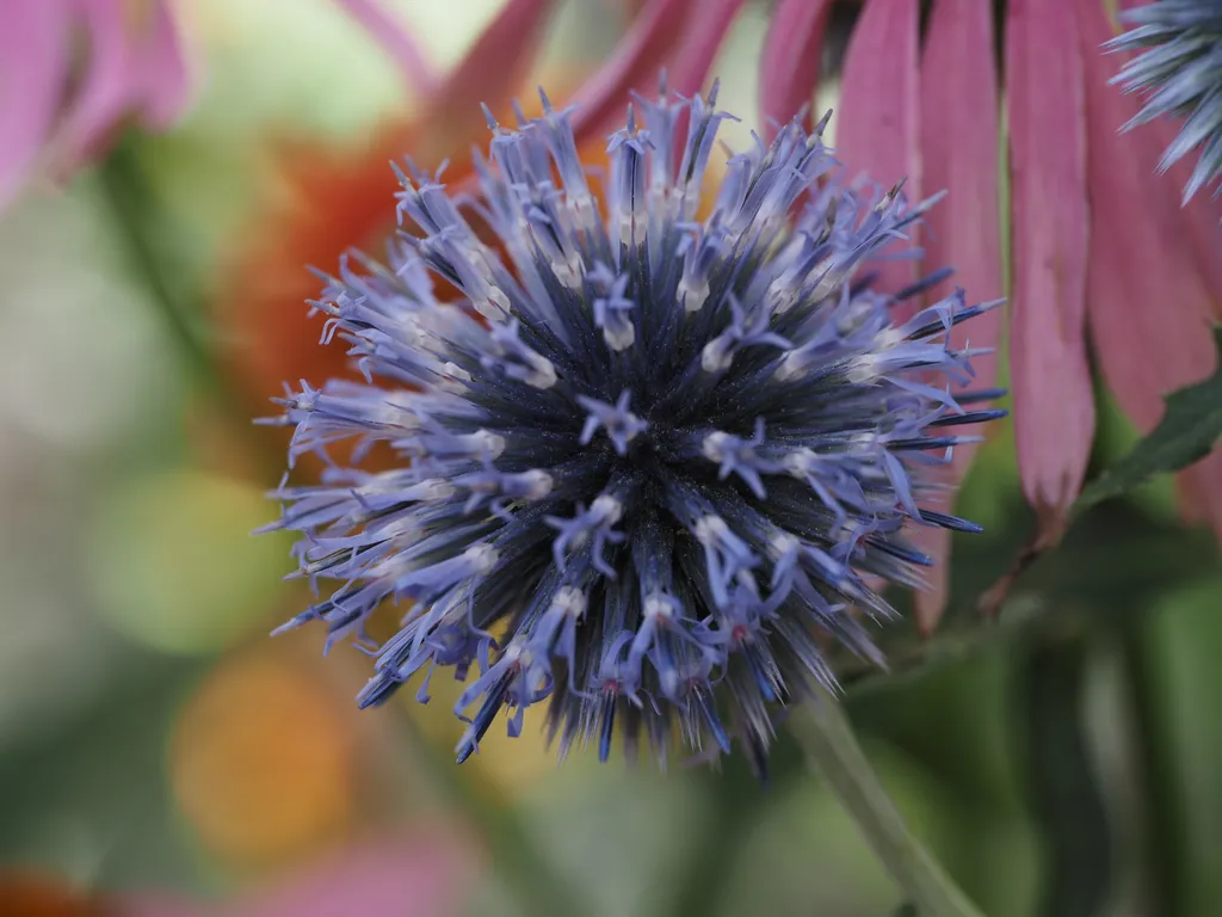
> camera to the dark blue flower core @ (627, 435) distance pls
9.1 centimetres
> The surface at (455, 357) is how far from the camera?
9.7 centimetres
> Find the real distance, not the image one, between the dark blue flower core @ (627, 435) and the surface at (927, 108).
3.0 centimetres
> What's the depth to the surface at (220, 356)?
13.3 centimetres
